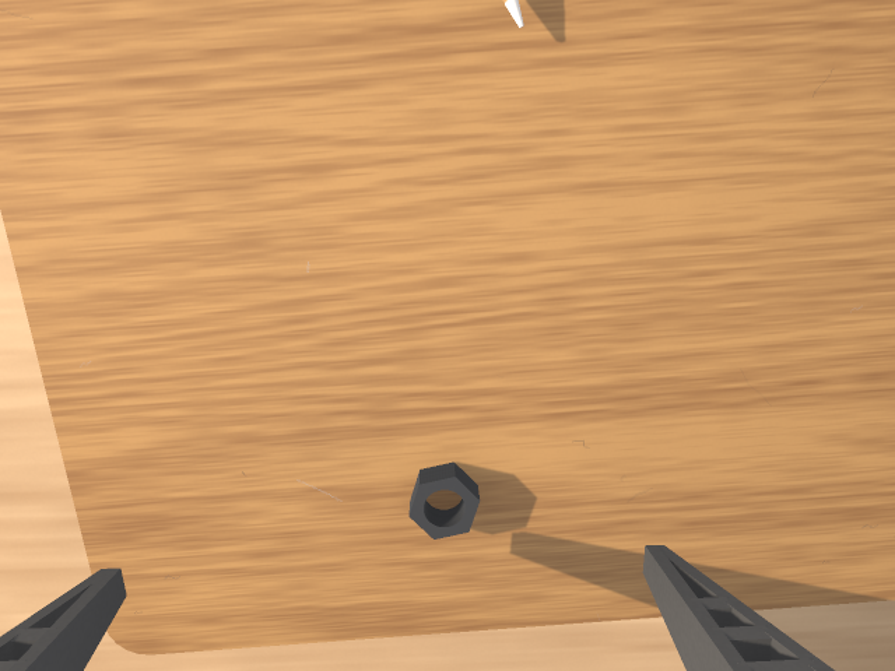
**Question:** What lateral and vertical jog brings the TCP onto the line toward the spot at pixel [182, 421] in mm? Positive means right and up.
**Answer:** [-55, +11]

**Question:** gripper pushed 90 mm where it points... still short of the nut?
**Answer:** no

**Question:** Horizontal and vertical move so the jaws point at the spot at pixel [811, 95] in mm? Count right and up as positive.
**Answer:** [+96, +89]

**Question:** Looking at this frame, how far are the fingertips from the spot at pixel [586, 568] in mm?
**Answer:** 74

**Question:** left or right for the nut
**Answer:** right

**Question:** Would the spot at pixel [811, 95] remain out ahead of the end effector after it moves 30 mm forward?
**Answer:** yes

